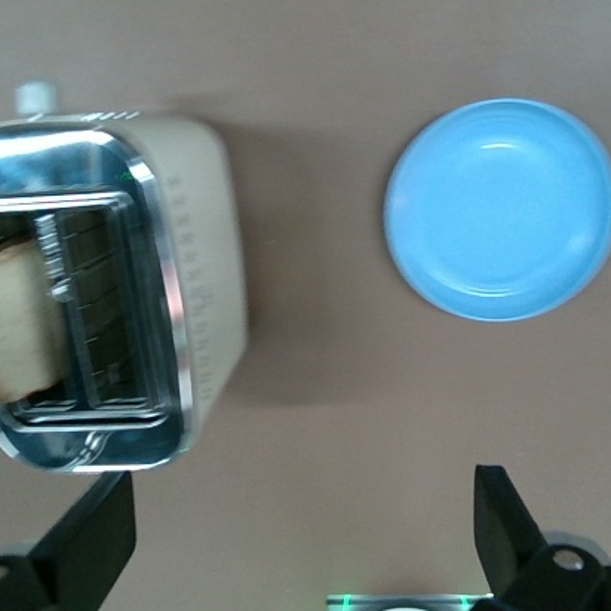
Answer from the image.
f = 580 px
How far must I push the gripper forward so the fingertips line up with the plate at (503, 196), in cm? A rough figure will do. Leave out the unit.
36

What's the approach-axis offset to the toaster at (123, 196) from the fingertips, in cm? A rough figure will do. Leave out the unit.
20

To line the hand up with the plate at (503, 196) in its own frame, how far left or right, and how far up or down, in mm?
right: 152 and up: 89

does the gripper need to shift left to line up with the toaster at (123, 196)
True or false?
true

